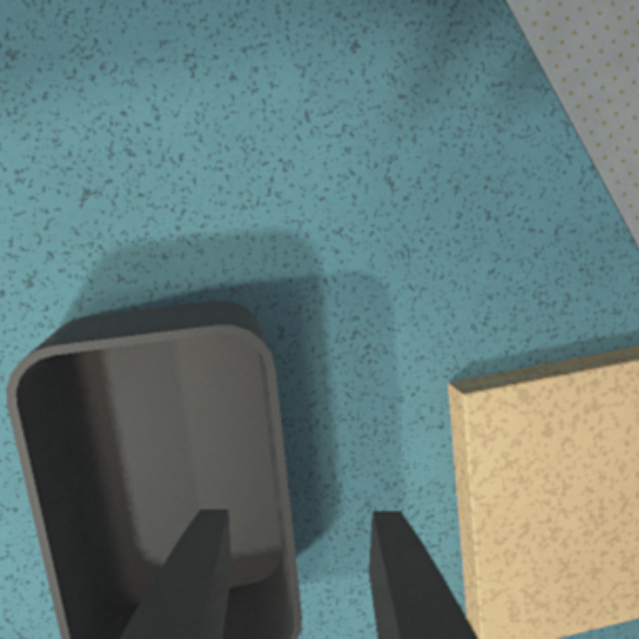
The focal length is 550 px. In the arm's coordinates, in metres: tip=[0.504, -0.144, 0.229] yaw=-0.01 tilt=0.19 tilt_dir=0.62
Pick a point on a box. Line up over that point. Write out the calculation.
Box: pixel (583, 488)
Going straight down, the gripper lands at: (249, 340)
Gap right in the picture ~ 0.183 m
Gap up in the picture ~ -0.087 m
Picture right, in the arm's axes = (cos(yaw), sin(yaw)) = (cos(-0.01), sin(-0.01)) = (1.000, -0.010)
Picture up, in the arm's axes = (-sin(yaw), cos(yaw)) = (0.010, 1.000)
Move = gap right * picture right + gap up * picture up = 0.183 * (1.000, -0.010) + (-0.087) * (0.010, 1.000) = (0.182, -0.089) m
New position = tip + move = (0.504, -0.144) + (0.182, -0.089) = (0.686, -0.233) m
Distance to move = sqrt(0.182**2 + (-0.089)**2) = 0.203 m
Lined up to begin with (within 0.02 m)? 0.203 >= 0.02, so no
